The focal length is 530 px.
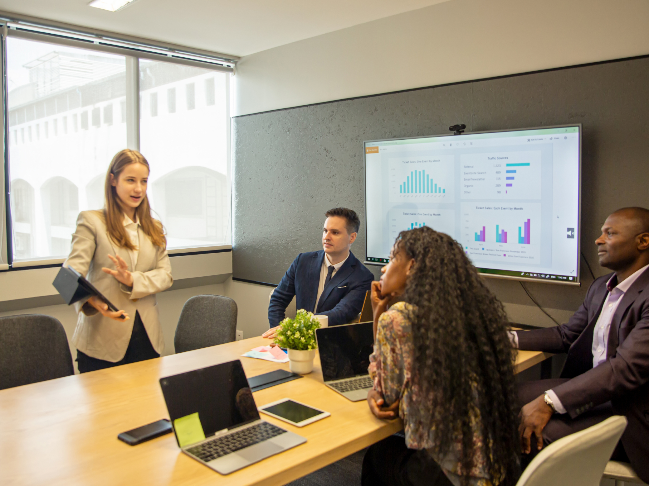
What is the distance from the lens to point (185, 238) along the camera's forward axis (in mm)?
4821

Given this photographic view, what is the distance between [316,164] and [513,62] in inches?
66.6

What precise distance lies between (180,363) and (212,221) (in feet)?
8.98

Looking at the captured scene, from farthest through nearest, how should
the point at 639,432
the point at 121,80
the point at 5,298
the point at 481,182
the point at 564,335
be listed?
the point at 121,80 > the point at 5,298 > the point at 481,182 > the point at 564,335 > the point at 639,432

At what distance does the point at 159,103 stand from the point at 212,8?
126cm

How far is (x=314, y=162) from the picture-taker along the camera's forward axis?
13.9 feet

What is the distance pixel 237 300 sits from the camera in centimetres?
501

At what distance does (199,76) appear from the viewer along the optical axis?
4821 millimetres

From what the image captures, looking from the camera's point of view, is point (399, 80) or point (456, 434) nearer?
point (456, 434)

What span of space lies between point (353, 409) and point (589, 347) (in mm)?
1214

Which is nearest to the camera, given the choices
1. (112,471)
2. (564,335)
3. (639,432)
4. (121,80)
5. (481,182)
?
(112,471)

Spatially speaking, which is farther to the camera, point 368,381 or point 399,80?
point 399,80

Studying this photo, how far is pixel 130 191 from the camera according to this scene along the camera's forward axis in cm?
262

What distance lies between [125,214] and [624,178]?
2.56 meters

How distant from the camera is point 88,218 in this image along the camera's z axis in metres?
2.56

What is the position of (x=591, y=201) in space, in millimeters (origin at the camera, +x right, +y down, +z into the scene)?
(1439, -225, 2841)

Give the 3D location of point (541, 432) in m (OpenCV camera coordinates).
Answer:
(0.84, 0.73, 2.03)

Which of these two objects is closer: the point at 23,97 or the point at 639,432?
the point at 639,432

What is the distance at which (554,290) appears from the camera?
9.85 ft

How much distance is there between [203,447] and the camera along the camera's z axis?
1.54m

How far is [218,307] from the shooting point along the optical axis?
10.1 ft

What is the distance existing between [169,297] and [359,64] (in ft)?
8.45

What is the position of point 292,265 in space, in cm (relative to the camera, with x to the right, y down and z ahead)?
(-21, 15, 353)
